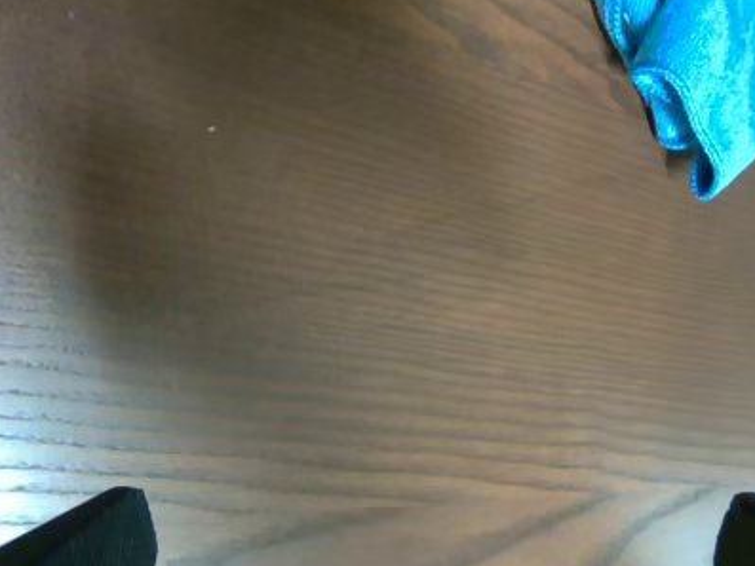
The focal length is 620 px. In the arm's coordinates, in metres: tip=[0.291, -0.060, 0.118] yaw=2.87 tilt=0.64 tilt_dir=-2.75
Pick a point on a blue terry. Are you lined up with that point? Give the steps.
Blue terry: pixel (742, 35)
Where the gripper would land if lowered straight down: (226, 377)
Error right in the picture ≈ 0.237 m
Error up in the picture ≈ 0.149 m
Picture right, in the arm's axes = (cos(yaw), sin(yaw)) = (cos(2.87), sin(2.87)) = (-0.963, 0.268)
Picture up, in the arm's axes = (-sin(yaw), cos(yaw)) = (-0.268, -0.963)
Move = error right × picture right + error up × picture up = 0.237 × (-0.963, 0.268) + 0.149 × (-0.268, -0.963) = (-0.268, -0.080) m
Goal = tip + move = (0.291, -0.060) + (-0.268, -0.080) = (0.023, -0.140) m
Distance to move = √((-0.268)² + (-0.080)²) = 0.280 m
Lined up (within 0.02 m)? 0.280 ≥ 0.02, so no
